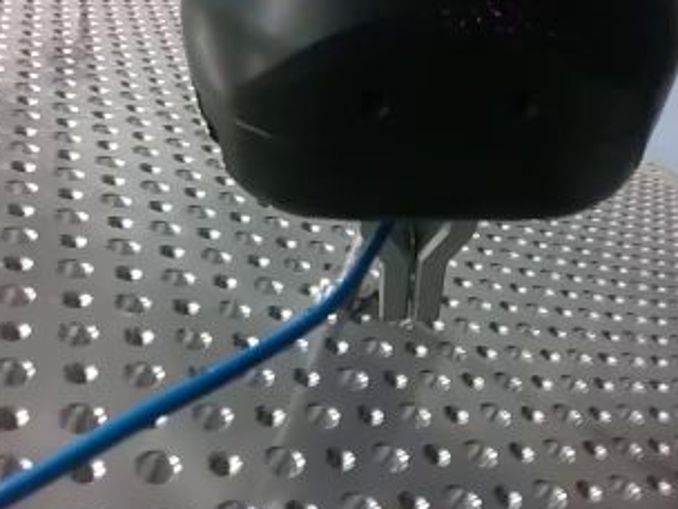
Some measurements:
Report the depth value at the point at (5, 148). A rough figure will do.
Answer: 9 inches
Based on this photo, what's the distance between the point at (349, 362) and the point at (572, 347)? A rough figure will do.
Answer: 4 inches
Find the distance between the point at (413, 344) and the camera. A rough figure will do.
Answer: 9 inches
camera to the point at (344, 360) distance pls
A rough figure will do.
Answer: 8 inches
